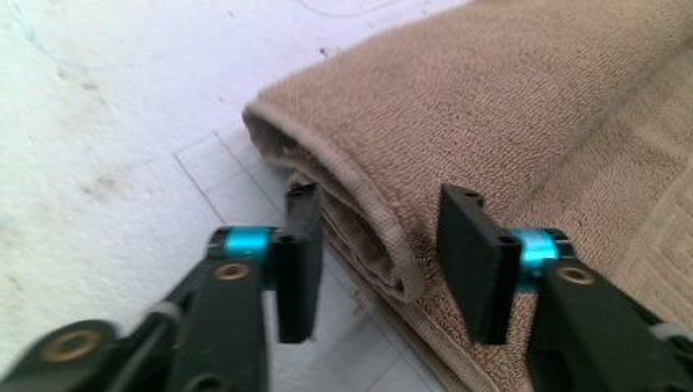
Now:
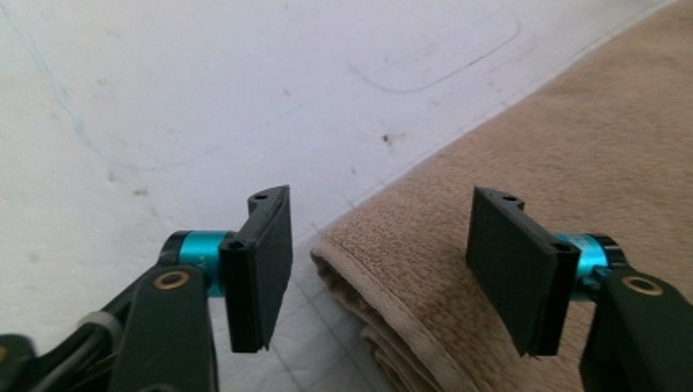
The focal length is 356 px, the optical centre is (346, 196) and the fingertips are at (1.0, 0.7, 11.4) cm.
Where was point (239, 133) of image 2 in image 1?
[185, 43]
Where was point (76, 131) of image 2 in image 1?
[27, 38]
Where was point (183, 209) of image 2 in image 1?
[130, 100]
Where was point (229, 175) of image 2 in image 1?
[174, 75]
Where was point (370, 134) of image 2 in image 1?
[308, 47]
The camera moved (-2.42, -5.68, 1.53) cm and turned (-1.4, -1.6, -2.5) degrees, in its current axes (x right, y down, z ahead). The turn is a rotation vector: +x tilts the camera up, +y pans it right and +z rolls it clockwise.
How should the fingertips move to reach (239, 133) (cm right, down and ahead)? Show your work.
Match in image 1: (185, 43)
Lens distortion: small
With the camera's turn undone = (185, 43) rotated by (1.4, 1.6, 2.5) degrees = (202, 28)
Shift in y = 28 - 133 = -105 px
Pixels from centre = 28 - 196 = -168 px
Depth = (focal length · move down - pixels from centre · move ahead) / shift = (356 · (-5.68) - (-168) · 1.53) / (-105) = (-2022.08 - (-257.04)) / (-105) = -1765.04 / (-105) = 16.8 cm
Right of the camera = (x - centre x) · depth / focal length = (239 - 346) · 16.8 / 356 = -5.0 cm
Down from the camera = (y - centre y) · depth / focal length = (133 - 196) · 16.8 / 356 = -3.0 cm
From the fingertips = (right, down, depth) - fingertips = (-5.0, -3.0, 16.8) - (1.0, 0.7, 11.4) = (-6.0, -3.7, 5.4) cm
Between the fingers? no
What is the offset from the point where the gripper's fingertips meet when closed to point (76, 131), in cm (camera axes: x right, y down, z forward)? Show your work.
Match in image 1: (27, 38)
Lens distortion: small
With the camera's turn undone = (27, 38) rotated by (1.4, 1.6, 2.5) degrees = (48, 18)
Shift in y = 18 - 131 = -113 px
Pixels from centre = 18 - 196 = -178 px
Depth = (focal length · move down - pixels from centre · move ahead) / shift = (356 · (-5.68) - (-178) · 1.53) / (-113) = (-2022.08 - (-272.34)) / (-113) = -1749.74 / (-113) = 15.5 cm
Right of the camera ≈ -11.9 cm
Down from the camera ≈ -2.9 cm
From the fingertips = (right, down, depth) - fingertips = (-11.9, -2.9, 15.5) - (1.0, 0.7, 11.4) = (-12.9, -3.6, 4.1) cm
Between the fingers? no
